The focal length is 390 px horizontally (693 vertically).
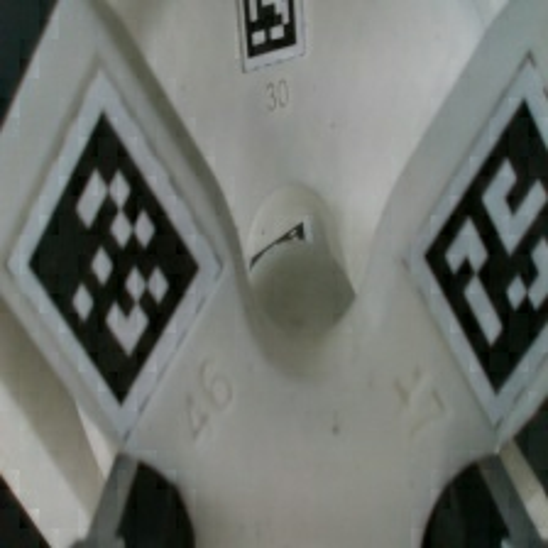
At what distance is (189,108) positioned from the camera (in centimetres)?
16.4

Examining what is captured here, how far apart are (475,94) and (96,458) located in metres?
0.178

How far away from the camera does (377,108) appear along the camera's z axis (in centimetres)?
16.2

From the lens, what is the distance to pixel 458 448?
0.222ft

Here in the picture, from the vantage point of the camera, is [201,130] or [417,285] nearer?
[417,285]

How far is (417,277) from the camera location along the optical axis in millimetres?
62

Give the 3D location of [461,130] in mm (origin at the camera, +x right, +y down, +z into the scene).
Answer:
(28, -12, 60)

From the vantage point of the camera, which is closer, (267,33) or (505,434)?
(505,434)

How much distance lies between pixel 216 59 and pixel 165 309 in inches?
4.38

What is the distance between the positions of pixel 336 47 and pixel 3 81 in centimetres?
14.3

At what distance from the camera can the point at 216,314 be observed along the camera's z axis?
0.205 feet

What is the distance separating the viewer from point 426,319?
0.207 feet

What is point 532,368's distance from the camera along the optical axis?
0.214 ft

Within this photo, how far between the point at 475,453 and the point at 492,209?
2.5 centimetres

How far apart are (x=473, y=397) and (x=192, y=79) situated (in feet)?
0.430

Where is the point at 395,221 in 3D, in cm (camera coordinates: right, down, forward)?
(1.9, -0.4, 6.3)

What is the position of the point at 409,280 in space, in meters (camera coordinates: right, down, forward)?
(0.021, 0.001, 0.062)

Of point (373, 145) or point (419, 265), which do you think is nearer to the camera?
point (419, 265)

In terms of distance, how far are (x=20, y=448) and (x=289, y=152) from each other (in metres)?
0.135

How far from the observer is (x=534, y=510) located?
0.167 metres

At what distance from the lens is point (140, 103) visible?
57mm
